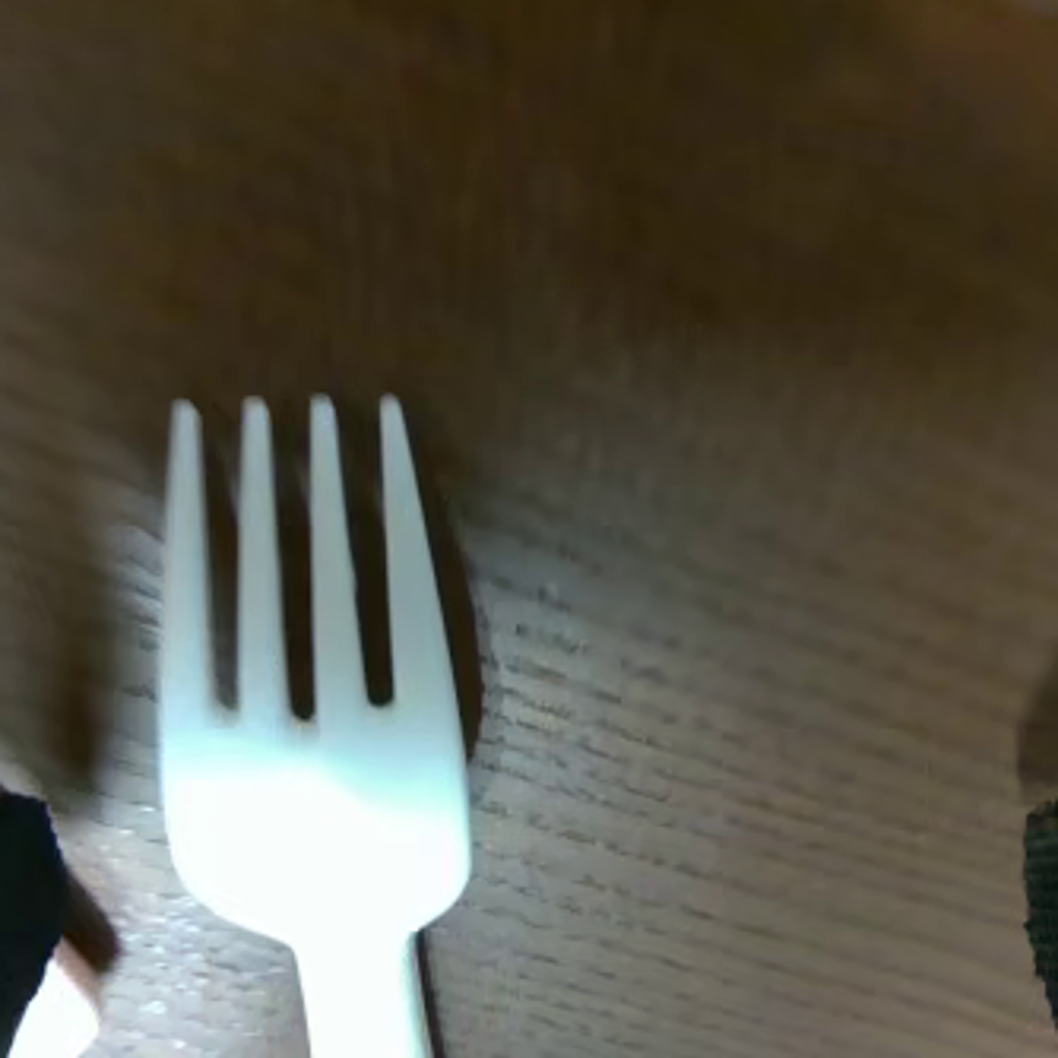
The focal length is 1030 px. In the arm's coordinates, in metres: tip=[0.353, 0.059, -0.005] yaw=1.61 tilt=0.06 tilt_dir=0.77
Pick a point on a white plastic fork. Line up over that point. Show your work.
White plastic fork: at (318, 806)
Going straight down, the gripper lands at: (516, 799)
Error right in the image ≈ -0.018 m
Error up in the image ≈ 0.009 m
Image right, in the arm's axes = (cos(yaw), sin(yaw)) = (cos(1.61), sin(1.61)) = (-0.039, 0.999)
Image up, in the arm's axes = (-sin(yaw), cos(yaw)) = (-0.999, -0.039)
Move = error right × image right + error up × image up = -0.018 × (-0.039, 0.999) + 0.009 × (-0.999, -0.039) = (-0.008, -0.018) m
Goal = tip + move = (0.353, 0.059) + (-0.008, -0.018) = (0.345, 0.041) m
Distance to move = √((-0.008)² + (-0.018)²) = 0.01970 m
Lined up before the move (within 0.02 m)? 0.01970 < 0.02, so yes
